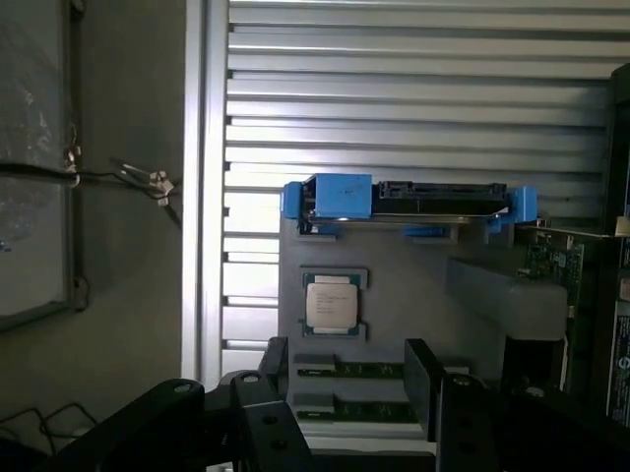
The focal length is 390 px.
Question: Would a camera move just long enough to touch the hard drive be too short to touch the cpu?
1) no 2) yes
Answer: 2

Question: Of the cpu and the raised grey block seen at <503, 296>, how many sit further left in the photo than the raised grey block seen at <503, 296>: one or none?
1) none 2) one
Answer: 2

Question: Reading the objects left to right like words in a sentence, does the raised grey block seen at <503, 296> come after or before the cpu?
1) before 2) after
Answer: 2

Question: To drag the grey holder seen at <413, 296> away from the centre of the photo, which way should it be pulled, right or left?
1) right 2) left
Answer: 1

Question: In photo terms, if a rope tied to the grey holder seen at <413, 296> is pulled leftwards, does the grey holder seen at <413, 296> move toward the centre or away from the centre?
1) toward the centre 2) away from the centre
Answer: 1

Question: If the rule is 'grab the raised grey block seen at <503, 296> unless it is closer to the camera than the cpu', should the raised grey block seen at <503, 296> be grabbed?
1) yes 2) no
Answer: 2

